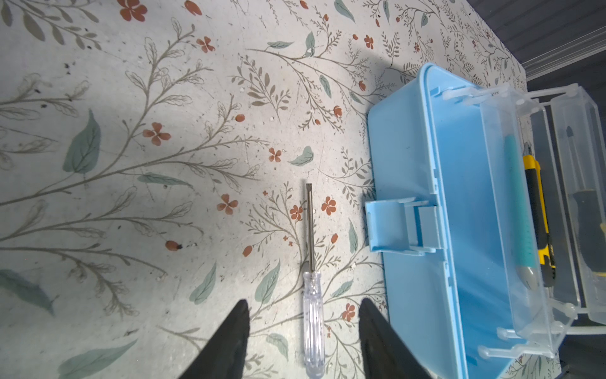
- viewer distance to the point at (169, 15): 152 mm.
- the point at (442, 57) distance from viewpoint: 354 mm.
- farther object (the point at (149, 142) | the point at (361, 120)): The point at (361, 120).
